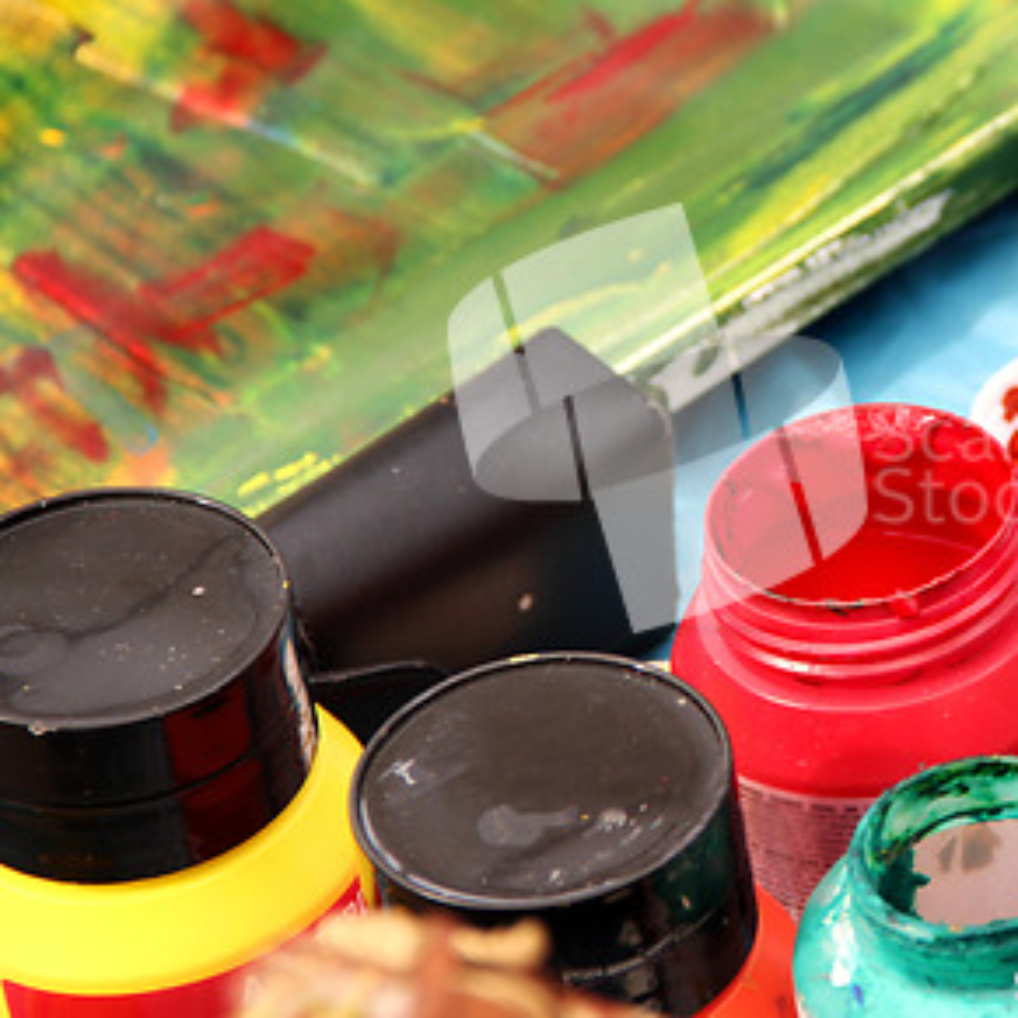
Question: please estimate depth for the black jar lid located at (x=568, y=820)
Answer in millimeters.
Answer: 449 millimeters from the camera.

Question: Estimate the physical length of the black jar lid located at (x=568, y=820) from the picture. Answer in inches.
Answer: My estimate is 2 inches.

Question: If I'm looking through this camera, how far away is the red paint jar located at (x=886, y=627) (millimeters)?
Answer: Around 522 millimeters.

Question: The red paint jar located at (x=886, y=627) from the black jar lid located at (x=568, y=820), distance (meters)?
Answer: 0.09 meters

